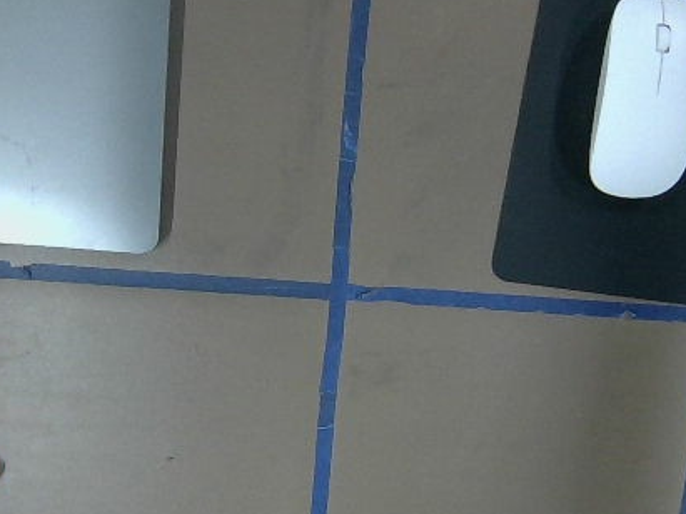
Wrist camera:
**Along the viewing direction, how far away is the mouse at (650, 94), in millimeters? Answer in JSON.**
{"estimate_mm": 440}

**What's the distance from my viewpoint to the point at (503, 124), in millimeters? Answer in JSON.**
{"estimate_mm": 457}

**Estimate the camera's range to the point at (451, 12). Measure in millimeters. Answer in JSON.**
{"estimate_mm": 446}

**From the camera, how far is the point at (344, 184), in millimeters? Answer in JSON.**
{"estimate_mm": 452}

**How far off is the point at (20, 119) from whoever took this picture, in millimeters? Answer in JSON.**
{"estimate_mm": 422}

